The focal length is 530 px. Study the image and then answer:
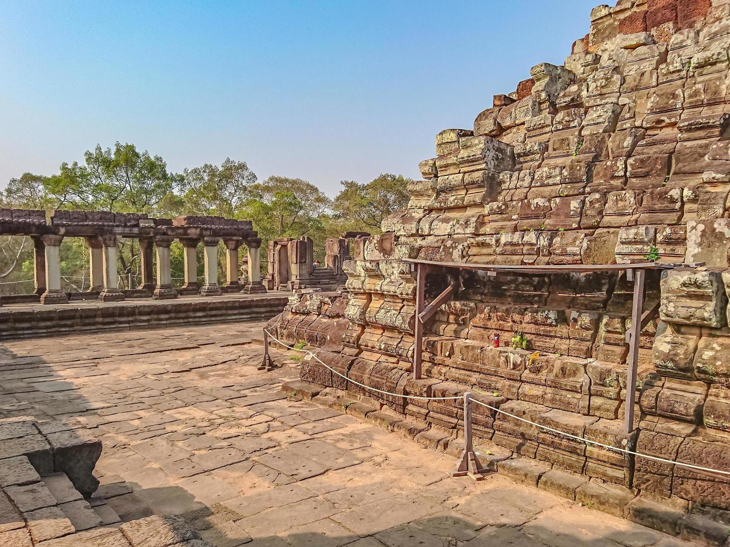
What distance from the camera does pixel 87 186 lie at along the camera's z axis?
93.6ft

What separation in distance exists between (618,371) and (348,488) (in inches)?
91.9

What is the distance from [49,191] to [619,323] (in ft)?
101

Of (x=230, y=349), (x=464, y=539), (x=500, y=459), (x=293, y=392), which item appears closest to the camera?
(x=464, y=539)

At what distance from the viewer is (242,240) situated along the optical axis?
19932 mm

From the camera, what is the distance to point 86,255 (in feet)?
103

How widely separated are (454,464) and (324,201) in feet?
118

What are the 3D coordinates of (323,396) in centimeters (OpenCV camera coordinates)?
(-52, 153, 662)

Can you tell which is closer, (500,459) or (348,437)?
(500,459)

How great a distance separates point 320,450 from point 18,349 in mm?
8847

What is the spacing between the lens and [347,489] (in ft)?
13.8

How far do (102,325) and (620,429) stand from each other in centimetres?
1276

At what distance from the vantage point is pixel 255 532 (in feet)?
11.6

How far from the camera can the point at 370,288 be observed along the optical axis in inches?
258

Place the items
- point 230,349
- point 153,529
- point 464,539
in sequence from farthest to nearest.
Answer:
point 230,349 → point 464,539 → point 153,529

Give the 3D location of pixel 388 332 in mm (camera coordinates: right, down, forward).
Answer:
(274, 710, 6381)

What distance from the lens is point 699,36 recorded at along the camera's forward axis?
538cm

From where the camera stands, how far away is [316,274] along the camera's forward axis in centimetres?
2491

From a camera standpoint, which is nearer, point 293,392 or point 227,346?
point 293,392

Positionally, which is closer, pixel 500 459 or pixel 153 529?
pixel 153 529

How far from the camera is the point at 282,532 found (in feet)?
11.6

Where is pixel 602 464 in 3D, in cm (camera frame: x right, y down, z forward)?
(174, 140, 399)

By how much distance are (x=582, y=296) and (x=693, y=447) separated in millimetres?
1742
